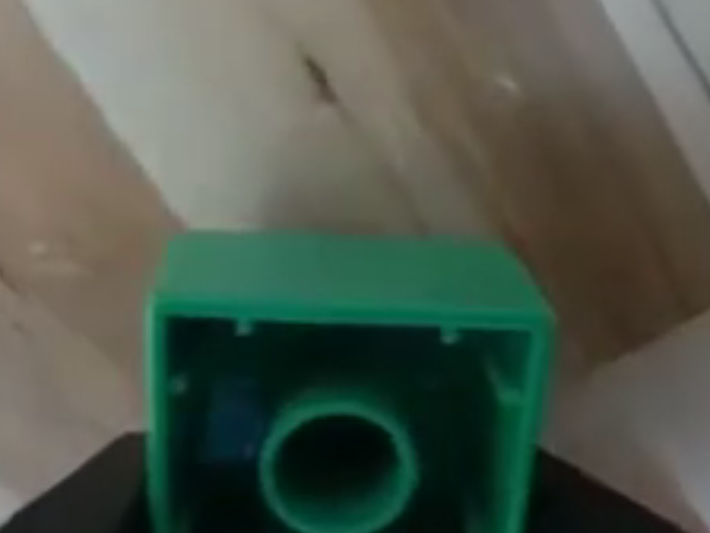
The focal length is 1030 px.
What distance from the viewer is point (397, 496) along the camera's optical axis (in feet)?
0.27

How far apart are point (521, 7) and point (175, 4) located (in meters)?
0.03

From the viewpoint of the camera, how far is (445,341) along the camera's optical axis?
81mm

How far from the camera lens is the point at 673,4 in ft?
0.32

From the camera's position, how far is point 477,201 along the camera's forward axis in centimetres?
10.1

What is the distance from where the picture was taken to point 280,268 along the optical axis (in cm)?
8.6

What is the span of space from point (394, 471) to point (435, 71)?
0.121ft

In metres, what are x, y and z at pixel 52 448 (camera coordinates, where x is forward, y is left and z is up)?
(0.108, 0.033, -0.020)

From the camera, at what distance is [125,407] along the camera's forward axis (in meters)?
0.11

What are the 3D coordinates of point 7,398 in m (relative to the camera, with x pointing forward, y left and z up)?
(0.106, 0.037, -0.014)

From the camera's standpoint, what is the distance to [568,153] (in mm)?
100

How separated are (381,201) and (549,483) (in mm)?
31

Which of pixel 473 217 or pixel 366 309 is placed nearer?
pixel 366 309

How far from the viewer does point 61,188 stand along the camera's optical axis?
0.326 ft

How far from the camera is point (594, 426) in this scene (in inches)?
4.31

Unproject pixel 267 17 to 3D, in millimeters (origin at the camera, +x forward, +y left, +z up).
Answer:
(95, 8, 23)

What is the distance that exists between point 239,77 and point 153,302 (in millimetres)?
28

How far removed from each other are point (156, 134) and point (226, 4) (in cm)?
1.4

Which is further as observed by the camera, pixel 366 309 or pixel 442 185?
pixel 442 185

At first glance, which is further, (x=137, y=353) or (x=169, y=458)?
(x=137, y=353)

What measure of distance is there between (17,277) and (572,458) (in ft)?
0.20
